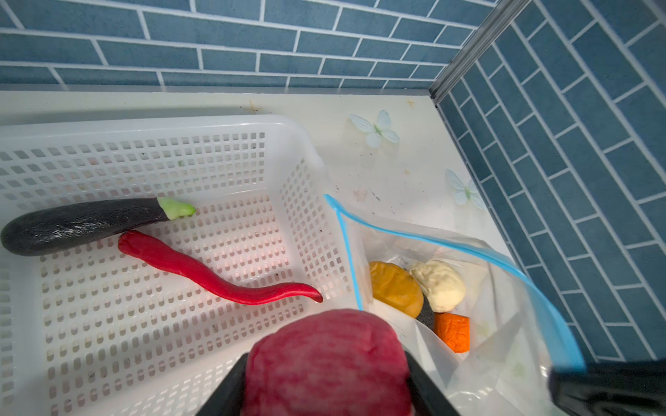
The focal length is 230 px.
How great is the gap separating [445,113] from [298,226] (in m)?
0.580

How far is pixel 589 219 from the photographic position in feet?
1.449

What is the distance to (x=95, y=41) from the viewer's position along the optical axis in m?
0.304

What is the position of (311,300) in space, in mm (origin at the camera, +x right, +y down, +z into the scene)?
(-18, 97, 329)

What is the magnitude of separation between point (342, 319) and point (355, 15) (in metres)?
0.481

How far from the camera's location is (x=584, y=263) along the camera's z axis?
0.460 metres

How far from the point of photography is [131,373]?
0.802 ft

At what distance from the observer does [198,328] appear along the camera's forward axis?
0.909 ft

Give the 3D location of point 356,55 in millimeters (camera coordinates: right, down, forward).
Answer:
(64, -320, 463)

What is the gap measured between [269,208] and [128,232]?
0.561 ft

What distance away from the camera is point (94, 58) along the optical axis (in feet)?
1.049

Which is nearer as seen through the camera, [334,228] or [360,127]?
[334,228]

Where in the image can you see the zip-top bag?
(504,324)

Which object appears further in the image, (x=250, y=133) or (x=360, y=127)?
(x=360, y=127)

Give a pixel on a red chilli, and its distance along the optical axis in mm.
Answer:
(202, 270), 281 mm

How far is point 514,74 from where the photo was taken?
19.59 inches

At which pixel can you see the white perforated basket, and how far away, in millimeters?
[180, 124], 240 millimeters

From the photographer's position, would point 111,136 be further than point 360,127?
No

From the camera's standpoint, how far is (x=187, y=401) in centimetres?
25.2

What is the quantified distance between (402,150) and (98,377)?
0.558 meters

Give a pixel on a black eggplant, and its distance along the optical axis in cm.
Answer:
[79,225], 24.2 cm
